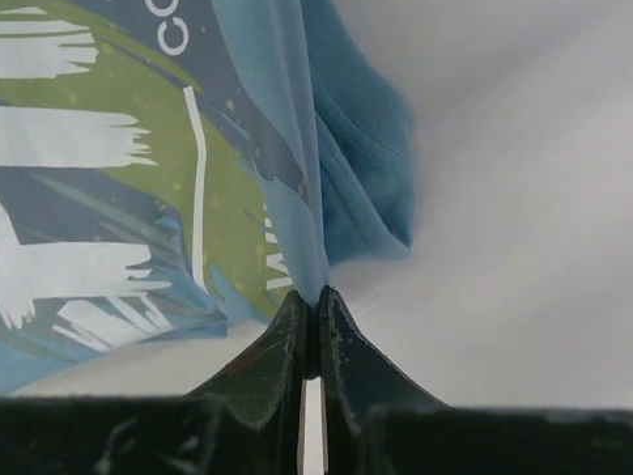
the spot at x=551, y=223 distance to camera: 21 centimeters
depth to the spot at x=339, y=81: 19 centimeters
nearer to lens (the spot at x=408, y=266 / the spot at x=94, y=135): the spot at x=94, y=135
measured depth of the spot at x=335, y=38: 19 centimeters
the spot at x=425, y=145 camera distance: 20 centimeters
